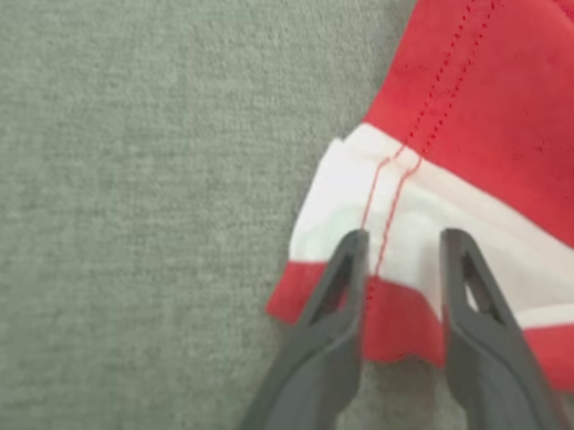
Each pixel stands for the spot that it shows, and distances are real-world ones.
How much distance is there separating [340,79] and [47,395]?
0.088 metres

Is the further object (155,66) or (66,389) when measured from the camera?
(155,66)

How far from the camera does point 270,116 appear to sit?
125 millimetres

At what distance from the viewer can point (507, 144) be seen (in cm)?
11.5

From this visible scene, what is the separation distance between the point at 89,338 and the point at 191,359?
17 mm

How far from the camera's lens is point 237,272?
0.108 m

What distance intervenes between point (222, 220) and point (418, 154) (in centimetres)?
4.5

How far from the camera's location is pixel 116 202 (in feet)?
0.369

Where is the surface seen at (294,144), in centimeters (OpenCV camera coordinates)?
(0.2, -1.6, 12.2)

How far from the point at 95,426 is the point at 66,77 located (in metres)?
0.073

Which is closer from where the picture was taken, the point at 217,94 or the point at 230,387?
the point at 230,387

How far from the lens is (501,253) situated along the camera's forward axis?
0.106 meters

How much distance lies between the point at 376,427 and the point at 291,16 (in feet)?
0.336

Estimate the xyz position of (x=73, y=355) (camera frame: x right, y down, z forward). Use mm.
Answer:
(-35, 23, 99)

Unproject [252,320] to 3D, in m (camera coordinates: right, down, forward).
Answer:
(-0.006, 0.019, 0.104)

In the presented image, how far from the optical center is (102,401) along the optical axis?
9.6 cm

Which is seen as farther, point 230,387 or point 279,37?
point 279,37

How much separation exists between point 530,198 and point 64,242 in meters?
0.095

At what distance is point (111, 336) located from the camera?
0.332 feet

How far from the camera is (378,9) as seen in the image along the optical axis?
0.489 ft

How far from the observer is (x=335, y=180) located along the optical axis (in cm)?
11.2
